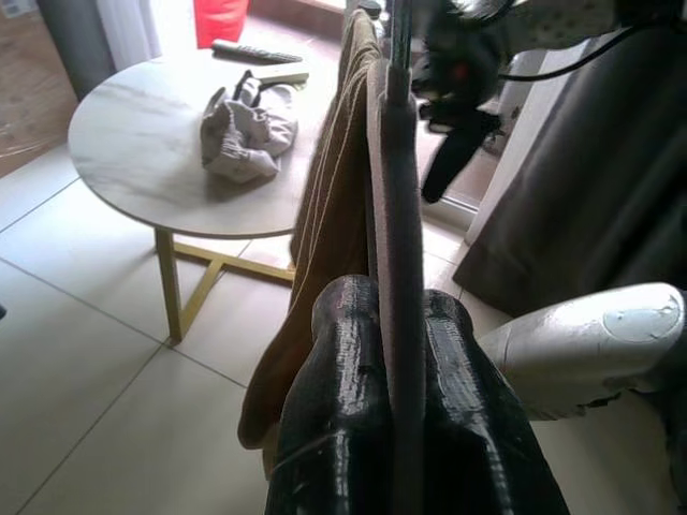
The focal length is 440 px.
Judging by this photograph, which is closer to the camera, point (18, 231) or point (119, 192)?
point (119, 192)

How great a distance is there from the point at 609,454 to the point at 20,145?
1.686 meters

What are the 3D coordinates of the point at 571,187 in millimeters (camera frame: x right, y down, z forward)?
(468, -144, 875)

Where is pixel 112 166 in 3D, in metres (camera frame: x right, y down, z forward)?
(-0.333, -0.129, 0.607)

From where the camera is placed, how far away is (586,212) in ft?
2.925

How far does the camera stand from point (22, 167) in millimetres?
1172

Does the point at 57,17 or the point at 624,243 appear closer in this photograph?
the point at 624,243

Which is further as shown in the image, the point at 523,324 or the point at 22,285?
the point at 22,285

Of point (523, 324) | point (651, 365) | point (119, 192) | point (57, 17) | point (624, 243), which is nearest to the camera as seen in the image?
point (651, 365)

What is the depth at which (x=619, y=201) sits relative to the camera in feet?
2.786

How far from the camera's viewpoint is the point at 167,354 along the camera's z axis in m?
0.904

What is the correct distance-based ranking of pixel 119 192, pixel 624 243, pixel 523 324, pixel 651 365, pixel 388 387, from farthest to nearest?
pixel 624 243 > pixel 119 192 > pixel 523 324 > pixel 651 365 > pixel 388 387

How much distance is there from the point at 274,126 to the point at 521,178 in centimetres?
56.5

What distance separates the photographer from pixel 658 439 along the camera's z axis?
93.1cm

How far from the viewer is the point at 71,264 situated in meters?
0.996

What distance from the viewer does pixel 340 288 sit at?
86mm

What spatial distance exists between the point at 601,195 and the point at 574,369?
2.133ft

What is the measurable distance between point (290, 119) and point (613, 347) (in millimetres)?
589

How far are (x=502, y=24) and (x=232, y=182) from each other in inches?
16.34

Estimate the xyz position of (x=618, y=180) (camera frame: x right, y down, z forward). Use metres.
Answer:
(0.538, -0.149, 0.829)

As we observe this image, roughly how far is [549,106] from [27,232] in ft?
4.051

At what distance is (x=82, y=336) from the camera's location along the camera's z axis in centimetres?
90.8

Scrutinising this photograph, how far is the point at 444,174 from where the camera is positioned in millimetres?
367
